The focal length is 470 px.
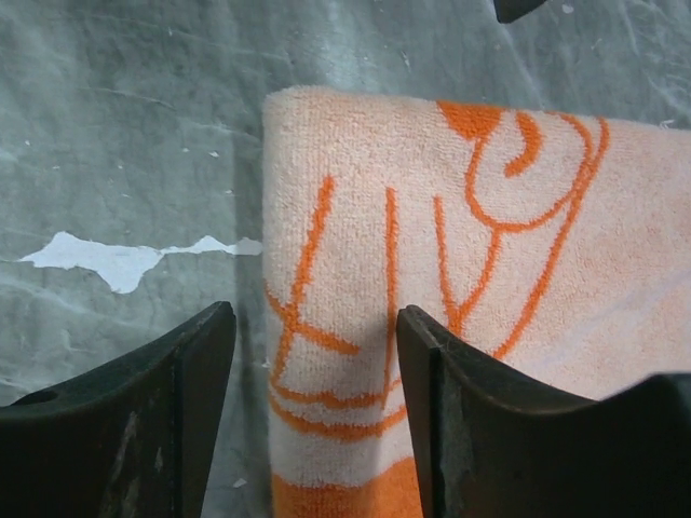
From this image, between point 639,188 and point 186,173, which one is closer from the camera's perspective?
point 186,173

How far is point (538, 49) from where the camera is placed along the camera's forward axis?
0.685 feet

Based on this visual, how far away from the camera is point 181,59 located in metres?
0.152

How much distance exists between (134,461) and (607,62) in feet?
0.830

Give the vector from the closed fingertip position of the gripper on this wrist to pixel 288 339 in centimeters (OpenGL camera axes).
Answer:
(-0.8, -0.7, 0.5)

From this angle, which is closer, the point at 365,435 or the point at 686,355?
the point at 365,435

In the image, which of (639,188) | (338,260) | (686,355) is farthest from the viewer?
(686,355)

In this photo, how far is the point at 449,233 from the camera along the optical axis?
0.167 metres

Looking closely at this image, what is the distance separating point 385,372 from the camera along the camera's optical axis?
0.156 metres

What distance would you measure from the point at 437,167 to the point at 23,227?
0.131 m

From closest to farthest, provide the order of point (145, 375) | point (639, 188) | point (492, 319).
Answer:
1. point (145, 375)
2. point (492, 319)
3. point (639, 188)

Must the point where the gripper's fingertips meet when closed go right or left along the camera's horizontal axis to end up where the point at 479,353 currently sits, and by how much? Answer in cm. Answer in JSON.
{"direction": "right", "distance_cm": 3.9}

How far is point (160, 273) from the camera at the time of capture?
15.2 centimetres

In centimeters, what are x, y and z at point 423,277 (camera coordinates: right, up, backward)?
(2.7, -0.6, -16.3)

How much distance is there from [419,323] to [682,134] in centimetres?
17.0

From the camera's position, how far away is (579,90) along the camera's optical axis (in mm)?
219

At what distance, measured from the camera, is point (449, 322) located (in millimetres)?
170

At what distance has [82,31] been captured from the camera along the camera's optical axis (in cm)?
14.1

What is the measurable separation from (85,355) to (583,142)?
19.3 centimetres

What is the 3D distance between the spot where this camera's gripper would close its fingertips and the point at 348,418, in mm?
35

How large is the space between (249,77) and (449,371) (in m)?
0.123

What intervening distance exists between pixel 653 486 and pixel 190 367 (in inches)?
3.45

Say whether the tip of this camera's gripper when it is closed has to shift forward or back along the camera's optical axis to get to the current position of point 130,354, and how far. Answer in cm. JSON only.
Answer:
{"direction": "back", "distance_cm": 5.2}

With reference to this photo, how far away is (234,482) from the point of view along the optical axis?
0.163 m

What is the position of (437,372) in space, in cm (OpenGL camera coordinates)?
(1.9, -2.3, -9.5)

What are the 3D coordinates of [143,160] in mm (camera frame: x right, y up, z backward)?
(-65, 32, -149)

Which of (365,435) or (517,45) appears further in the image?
(517,45)
